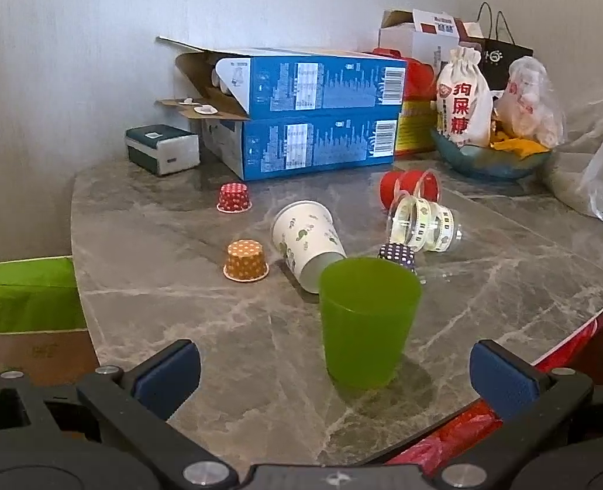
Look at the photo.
est. distance the white printed paper cup seen at (x=308, y=242) to the grey marble table seen at (x=217, y=315) ... 11.2 cm
real distance the green plastic cup seen at (x=369, y=321) to the surface at (x=345, y=209) ... 36.3 cm
range to the green plastic cup seen at (x=369, y=321) ... 28.6 cm
viewer distance to the grey marble table seen at (x=217, y=315) ... 40.8 cm
3D dist the surface at (x=499, y=12) to the surface at (x=233, y=175) ... 94.5 cm
camera range to the white printed paper cup seen at (x=308, y=242) ... 42.6 cm
distance between the surface at (x=584, y=212) and the surface at (x=188, y=209) ... 65.5 cm
